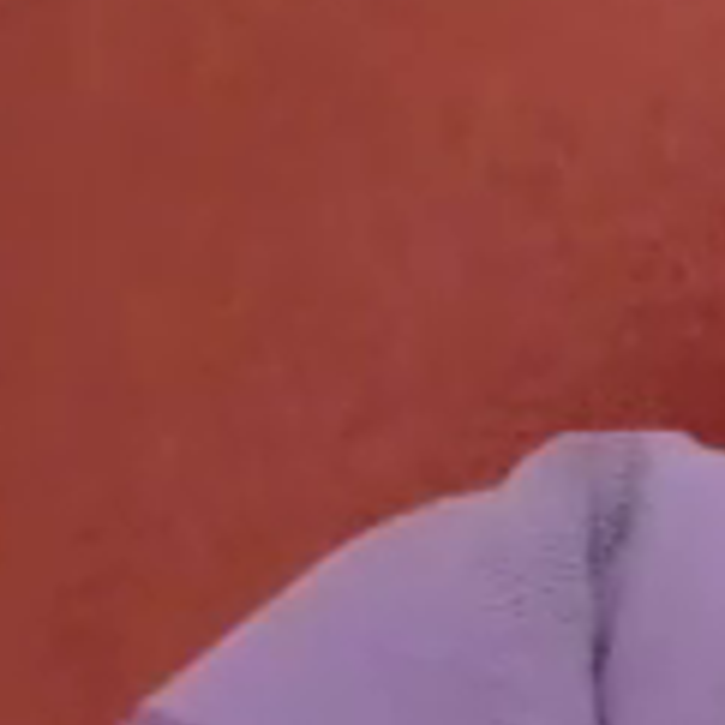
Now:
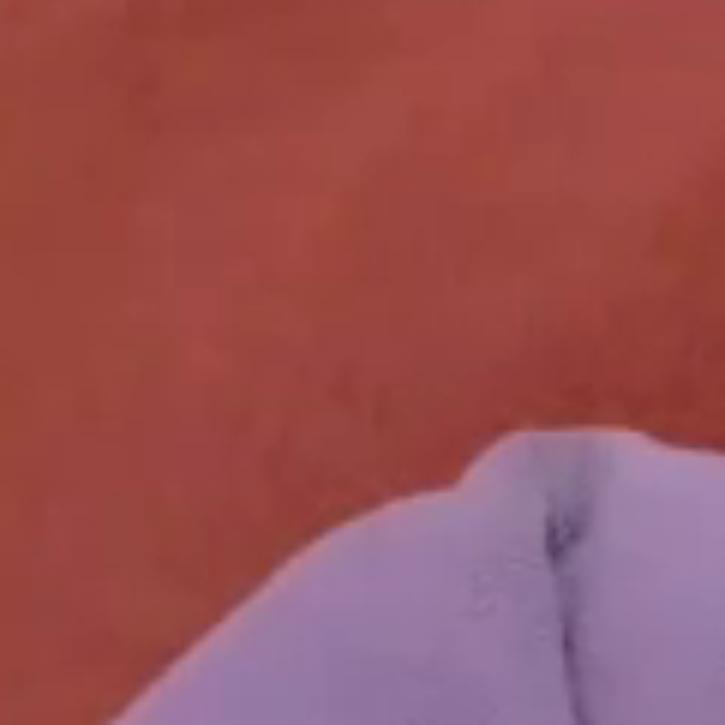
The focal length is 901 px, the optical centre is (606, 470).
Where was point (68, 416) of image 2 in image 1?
[436, 158]
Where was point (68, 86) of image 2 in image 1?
out of view
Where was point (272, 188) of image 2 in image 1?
out of view
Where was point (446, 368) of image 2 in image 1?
out of view
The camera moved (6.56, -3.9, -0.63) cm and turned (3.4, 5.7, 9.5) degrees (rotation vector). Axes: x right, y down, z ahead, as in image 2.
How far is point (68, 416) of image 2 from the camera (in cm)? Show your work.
Match in image 1: (436, 158)
Lens distortion: too large to triangulate
Estimated depth ≈ 21.1 cm
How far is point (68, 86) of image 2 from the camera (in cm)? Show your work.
Match in image 1: out of view, so can't triangulate
Estimated depth ≈ 25.5 cm
